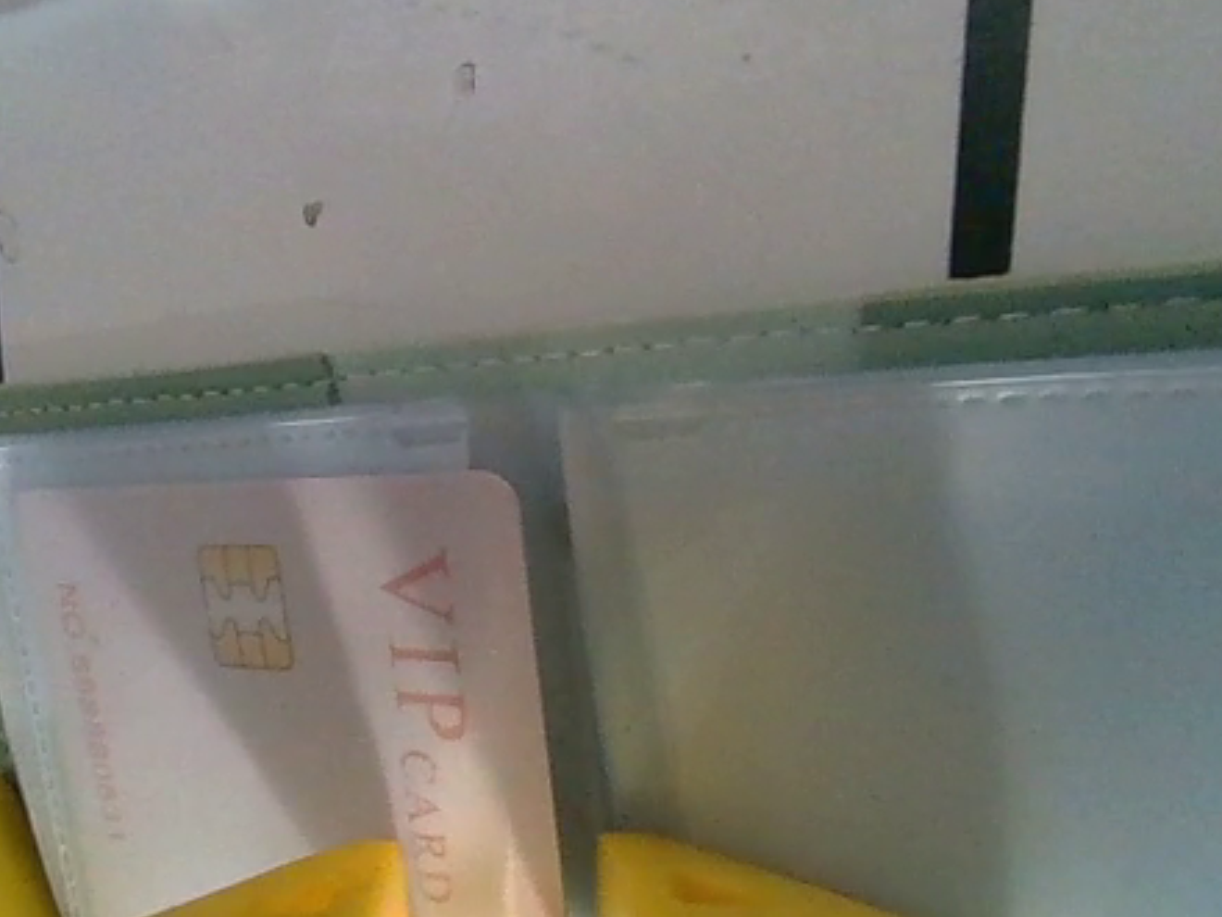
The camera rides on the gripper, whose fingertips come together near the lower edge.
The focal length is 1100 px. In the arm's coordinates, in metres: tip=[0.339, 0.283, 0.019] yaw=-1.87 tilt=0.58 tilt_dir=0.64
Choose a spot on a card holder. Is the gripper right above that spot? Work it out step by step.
Card holder: pixel (809, 340)
Spot straight below the gripper: (498, 894)
Error right in the image ≈ 0.023 m
Error up in the image ≈ 0.046 m
Image right, in the arm's axes = (cos(yaw), sin(yaw)) = (cos(-1.87), sin(-1.87)) = (-0.295, -0.956)
Image up, in the arm's axes = (-sin(yaw), cos(yaw)) = (0.956, -0.295)
Move = error right × image right + error up × image up = 0.023 × (-0.295, -0.956) + 0.046 × (0.956, -0.295) = (0.037, -0.036) m
Target = tip + move = (0.339, 0.283) + (0.037, -0.036) = (0.376, 0.247) m
Length of the move = √(0.037² + (-0.036)²) = 0.052 m
Lined up (within 0.02 m)? 0.052 ≥ 0.02, so no
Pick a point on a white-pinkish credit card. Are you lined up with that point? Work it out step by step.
White-pinkish credit card: pixel (281, 646)
Spot straight below the gripper: (498, 894)
Error right in the image ≈ -0.019 m
Error up in the image ≈ 0.020 m
Image right, in the arm's axes = (cos(yaw), sin(yaw)) = (cos(-1.87), sin(-1.87)) = (-0.295, -0.956)
Image up, in the arm's axes = (-sin(yaw), cos(yaw)) = (0.956, -0.295)
Move = error right × image right + error up × image up = -0.019 × (-0.295, -0.956) + 0.020 × (0.956, -0.295) = (0.025, 0.012) m
Target = tip + move = (0.339, 0.283) + (0.025, 0.012) = (0.364, 0.295) m
Length of the move = √(0.025² + 0.012²) = 0.028 m
Lined up (within 0.02 m)? 0.028 ≥ 0.02, so no
